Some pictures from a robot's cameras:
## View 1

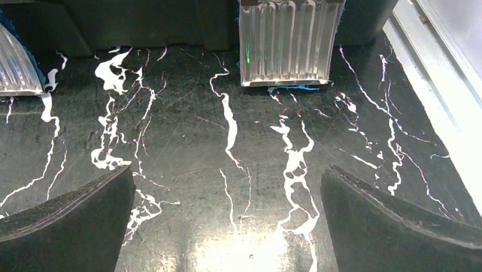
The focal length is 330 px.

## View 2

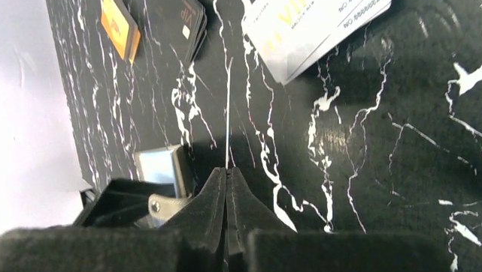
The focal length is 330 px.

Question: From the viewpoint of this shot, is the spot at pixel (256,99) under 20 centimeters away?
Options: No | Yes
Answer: No

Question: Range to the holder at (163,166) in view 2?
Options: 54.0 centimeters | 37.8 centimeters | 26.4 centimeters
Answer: 37.8 centimeters

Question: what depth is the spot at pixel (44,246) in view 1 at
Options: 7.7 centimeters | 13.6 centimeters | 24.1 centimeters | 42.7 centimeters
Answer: 7.7 centimeters

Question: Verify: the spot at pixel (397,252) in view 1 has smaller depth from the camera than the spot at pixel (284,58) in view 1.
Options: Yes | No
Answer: Yes

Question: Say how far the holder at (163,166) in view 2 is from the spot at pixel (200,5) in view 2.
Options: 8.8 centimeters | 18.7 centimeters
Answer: 18.7 centimeters

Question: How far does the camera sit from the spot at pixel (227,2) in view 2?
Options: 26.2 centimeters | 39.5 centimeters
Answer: 26.2 centimeters

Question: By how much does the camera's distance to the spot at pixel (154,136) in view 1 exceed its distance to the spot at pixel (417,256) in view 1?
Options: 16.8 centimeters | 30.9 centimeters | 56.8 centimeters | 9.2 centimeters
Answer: 16.8 centimeters

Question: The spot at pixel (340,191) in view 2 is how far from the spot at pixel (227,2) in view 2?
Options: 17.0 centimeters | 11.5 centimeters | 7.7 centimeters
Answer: 17.0 centimeters

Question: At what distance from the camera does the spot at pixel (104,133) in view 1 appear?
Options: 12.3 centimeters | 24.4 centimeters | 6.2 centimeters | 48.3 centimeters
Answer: 24.4 centimeters

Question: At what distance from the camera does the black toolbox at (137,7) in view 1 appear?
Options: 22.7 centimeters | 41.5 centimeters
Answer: 22.7 centimeters

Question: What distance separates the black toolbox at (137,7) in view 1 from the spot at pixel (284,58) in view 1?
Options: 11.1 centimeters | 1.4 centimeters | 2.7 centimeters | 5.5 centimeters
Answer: 11.1 centimeters

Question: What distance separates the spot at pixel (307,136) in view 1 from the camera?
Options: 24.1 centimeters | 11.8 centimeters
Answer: 24.1 centimeters

